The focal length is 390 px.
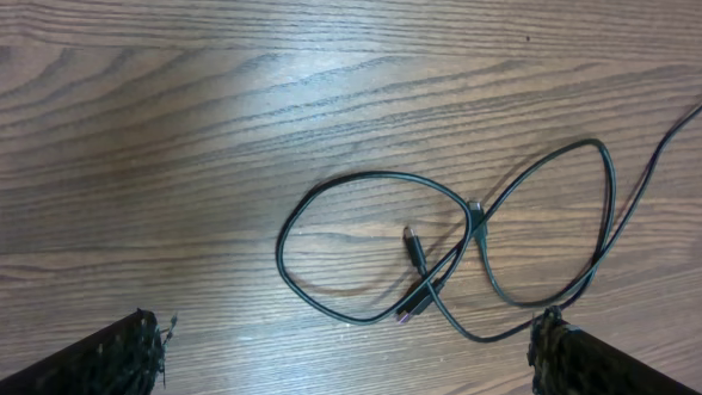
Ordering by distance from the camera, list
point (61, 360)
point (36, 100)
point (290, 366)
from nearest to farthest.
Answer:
point (61, 360) → point (36, 100) → point (290, 366)

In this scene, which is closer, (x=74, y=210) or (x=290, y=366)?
(x=74, y=210)

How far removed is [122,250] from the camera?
25.1 cm

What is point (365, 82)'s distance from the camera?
267 mm

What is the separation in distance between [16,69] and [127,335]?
8.61 inches

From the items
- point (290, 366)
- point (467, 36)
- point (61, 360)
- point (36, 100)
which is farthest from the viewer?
point (290, 366)

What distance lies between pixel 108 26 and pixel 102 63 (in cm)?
2.1

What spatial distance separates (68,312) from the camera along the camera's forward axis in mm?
251

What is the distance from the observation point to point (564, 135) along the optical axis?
31.8 cm

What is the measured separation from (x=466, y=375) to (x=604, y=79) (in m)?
0.28

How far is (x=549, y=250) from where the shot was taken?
0.34m

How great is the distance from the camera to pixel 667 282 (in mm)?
392

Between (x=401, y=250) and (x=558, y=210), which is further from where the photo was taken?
(x=558, y=210)

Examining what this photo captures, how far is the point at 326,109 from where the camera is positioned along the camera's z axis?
0.26m

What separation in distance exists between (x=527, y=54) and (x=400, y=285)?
204 mm

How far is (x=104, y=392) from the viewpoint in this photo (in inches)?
3.03

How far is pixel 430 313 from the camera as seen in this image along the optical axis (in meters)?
0.33

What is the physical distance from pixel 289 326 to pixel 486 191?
0.19 m

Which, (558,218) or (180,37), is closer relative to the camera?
(180,37)

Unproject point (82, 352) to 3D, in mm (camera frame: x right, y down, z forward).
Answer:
(-49, 28, 71)

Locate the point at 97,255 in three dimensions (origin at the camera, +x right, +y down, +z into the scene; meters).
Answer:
(-0.163, 0.038, 0.248)

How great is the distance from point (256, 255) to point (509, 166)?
0.21 m

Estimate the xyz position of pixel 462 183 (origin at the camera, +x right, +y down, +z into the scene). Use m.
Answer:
(0.088, -0.011, 0.304)
